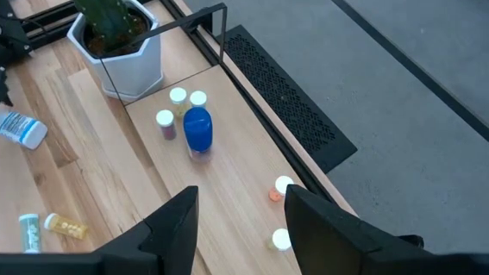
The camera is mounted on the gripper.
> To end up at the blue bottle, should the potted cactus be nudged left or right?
right
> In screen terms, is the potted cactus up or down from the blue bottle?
up
